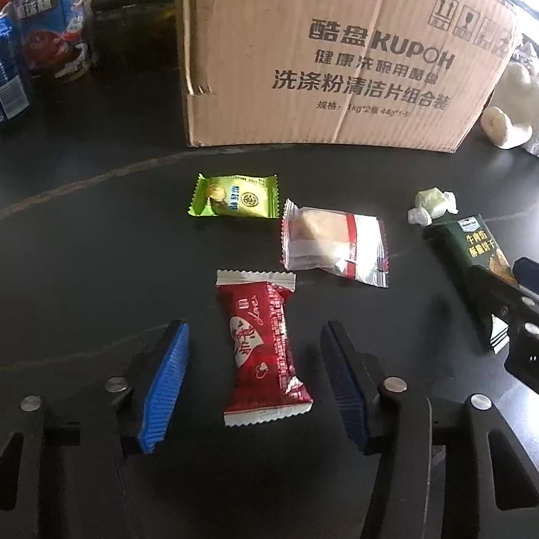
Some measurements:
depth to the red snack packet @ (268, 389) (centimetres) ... 10.7
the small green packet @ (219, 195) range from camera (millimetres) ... 158
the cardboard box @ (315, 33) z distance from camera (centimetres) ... 13.0
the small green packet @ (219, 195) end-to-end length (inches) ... 1.8
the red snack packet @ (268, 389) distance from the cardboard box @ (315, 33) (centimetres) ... 17.1
